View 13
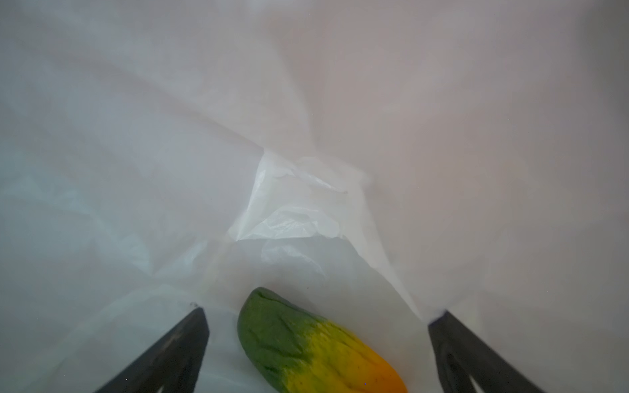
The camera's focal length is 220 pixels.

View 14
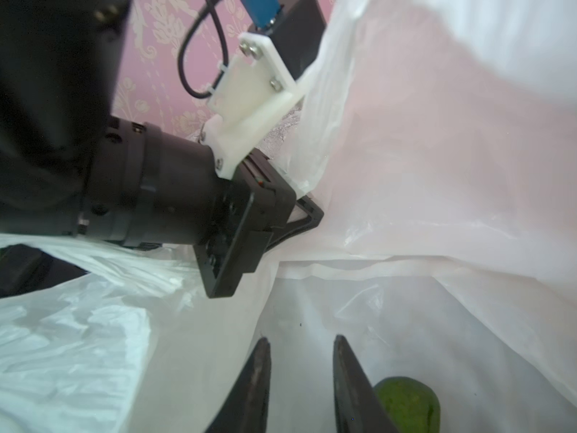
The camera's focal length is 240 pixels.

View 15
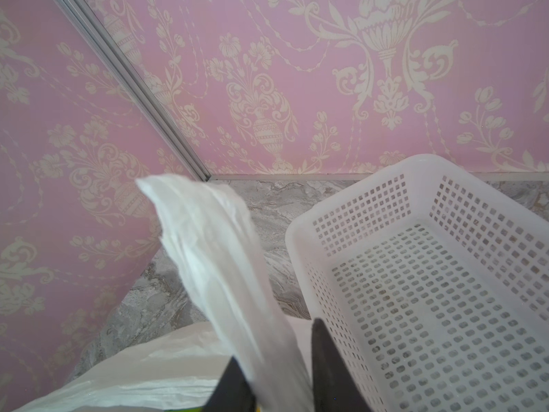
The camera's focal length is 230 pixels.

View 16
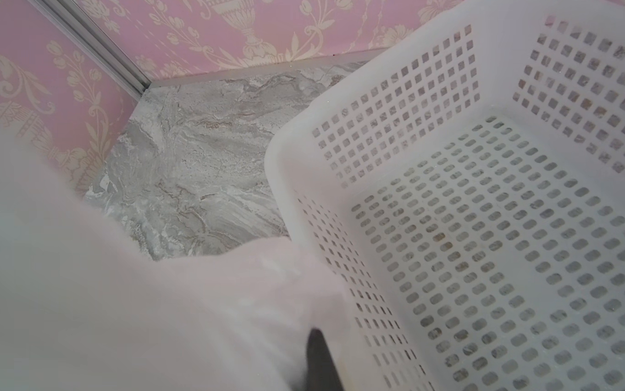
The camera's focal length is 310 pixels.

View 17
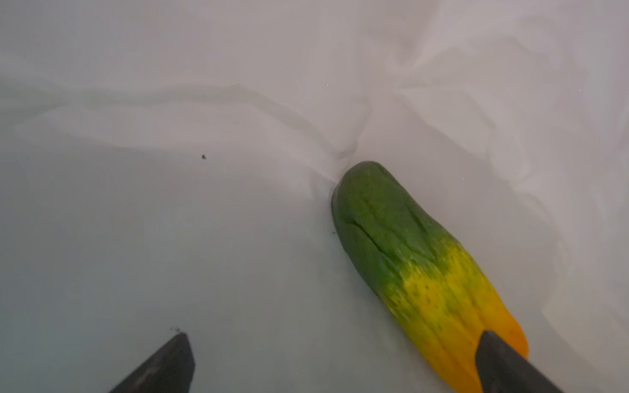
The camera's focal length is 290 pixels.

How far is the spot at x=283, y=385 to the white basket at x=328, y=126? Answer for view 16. 22.6 cm
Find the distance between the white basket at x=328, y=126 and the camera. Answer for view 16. 27.8 cm
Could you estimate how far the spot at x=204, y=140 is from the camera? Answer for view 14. 15.1 cm
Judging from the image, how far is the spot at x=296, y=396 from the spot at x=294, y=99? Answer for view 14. 19.2 cm
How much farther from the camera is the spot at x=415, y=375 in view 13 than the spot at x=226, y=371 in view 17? 2.7 cm
